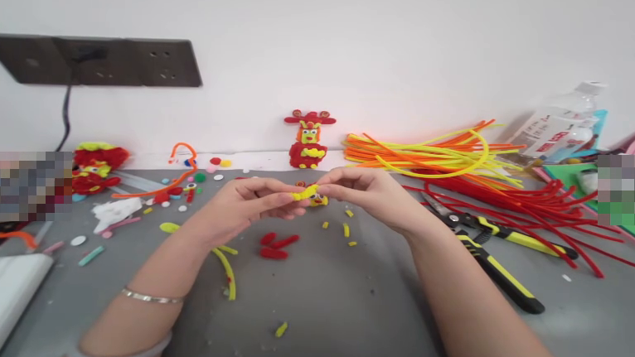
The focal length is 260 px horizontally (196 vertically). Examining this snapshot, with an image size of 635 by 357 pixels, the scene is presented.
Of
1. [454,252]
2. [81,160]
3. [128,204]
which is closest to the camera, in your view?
[454,252]

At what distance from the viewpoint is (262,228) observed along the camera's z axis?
0.362 metres

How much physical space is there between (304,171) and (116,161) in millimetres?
319

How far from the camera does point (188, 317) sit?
0.939ft

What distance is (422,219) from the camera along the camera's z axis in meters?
0.267

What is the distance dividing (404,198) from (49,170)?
0.566m

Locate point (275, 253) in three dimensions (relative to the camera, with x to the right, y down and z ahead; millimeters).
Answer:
(-53, 119, 335)

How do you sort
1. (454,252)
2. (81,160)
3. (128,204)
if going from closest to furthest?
1. (454,252)
2. (128,204)
3. (81,160)

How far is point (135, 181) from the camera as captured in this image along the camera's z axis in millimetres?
424

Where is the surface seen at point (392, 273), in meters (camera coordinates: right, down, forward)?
(0.087, 0.144, 0.336)

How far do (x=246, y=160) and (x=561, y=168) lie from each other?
59.3cm

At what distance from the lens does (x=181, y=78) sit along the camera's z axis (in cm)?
33.8

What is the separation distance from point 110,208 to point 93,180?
3.15 inches

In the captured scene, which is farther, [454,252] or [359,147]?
[359,147]

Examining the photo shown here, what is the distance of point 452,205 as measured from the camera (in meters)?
0.412

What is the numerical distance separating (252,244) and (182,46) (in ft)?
1.154

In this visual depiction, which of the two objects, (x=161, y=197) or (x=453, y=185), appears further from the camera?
(x=453, y=185)

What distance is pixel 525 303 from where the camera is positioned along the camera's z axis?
315 millimetres

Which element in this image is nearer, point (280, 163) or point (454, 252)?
point (454, 252)

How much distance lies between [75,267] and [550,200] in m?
0.679

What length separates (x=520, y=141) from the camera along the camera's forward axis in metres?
0.488

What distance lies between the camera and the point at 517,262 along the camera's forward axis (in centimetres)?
35.9

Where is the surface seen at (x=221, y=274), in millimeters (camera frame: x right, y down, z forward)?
(-110, 142, 313)
